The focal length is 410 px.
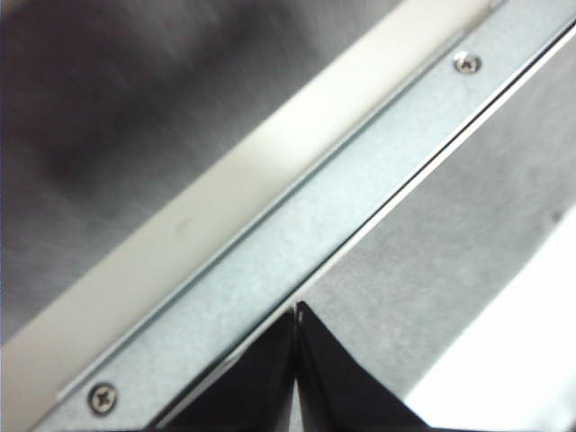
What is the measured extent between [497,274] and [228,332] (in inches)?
8.65

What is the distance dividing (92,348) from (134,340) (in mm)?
45

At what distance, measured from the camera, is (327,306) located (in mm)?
251

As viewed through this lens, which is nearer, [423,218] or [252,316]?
[252,316]

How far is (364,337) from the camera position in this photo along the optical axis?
0.259m

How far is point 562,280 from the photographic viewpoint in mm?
290

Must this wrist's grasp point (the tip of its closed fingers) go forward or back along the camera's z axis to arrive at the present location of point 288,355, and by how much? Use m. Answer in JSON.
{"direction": "back", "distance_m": 0.030}

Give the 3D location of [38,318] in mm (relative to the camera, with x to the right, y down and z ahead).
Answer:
(-114, 45, 182)

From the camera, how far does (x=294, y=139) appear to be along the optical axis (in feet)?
0.665

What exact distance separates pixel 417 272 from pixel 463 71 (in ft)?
0.477

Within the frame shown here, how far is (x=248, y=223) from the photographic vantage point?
0.169 meters

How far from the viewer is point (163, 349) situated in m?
0.132

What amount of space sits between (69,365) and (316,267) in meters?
0.111

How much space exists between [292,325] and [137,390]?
0.060 m

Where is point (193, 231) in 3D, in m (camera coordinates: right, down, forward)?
(-0.047, 0.007, 0.189)

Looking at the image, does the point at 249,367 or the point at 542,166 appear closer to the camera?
the point at 249,367

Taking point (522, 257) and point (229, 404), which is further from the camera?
point (522, 257)

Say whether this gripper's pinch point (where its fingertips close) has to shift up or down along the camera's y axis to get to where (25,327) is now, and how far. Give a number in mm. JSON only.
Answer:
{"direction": "down", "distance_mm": 19}

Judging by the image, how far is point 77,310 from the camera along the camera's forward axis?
181 mm

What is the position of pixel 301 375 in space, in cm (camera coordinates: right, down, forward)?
(0.2, 3.8, 9.8)

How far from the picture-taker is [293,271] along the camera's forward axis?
0.134 meters

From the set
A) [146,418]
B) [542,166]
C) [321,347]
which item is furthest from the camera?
[542,166]

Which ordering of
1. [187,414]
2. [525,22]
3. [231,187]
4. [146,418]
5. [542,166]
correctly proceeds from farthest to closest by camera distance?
1. [542,166]
2. [231,187]
3. [525,22]
4. [146,418]
5. [187,414]

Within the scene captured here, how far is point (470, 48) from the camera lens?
0.526ft

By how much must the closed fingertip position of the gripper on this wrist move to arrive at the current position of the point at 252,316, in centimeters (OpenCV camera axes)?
(-1.4, 0.2, 0.7)

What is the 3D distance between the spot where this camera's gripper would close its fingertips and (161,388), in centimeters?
4.8

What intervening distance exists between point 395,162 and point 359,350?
153 millimetres
